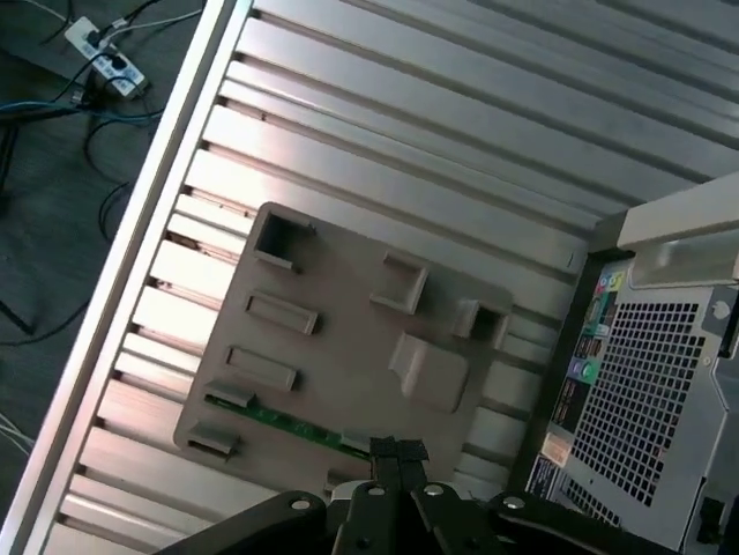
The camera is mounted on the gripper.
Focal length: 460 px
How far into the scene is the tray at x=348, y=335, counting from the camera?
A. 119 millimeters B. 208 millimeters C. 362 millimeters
C
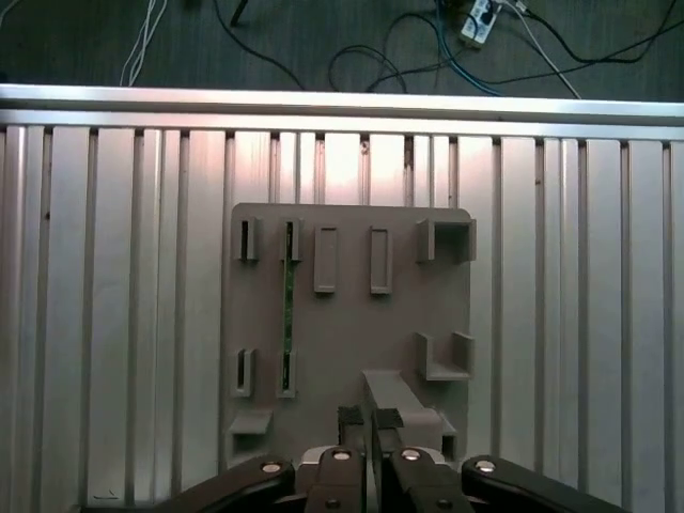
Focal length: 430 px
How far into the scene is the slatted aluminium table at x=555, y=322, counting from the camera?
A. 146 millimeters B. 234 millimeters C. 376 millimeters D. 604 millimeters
C
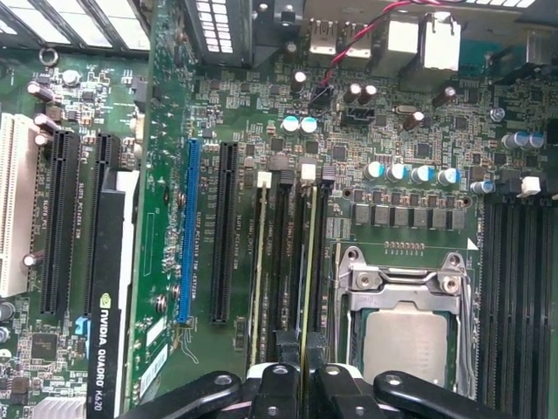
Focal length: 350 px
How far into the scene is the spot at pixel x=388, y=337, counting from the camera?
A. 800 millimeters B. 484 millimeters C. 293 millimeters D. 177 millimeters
D
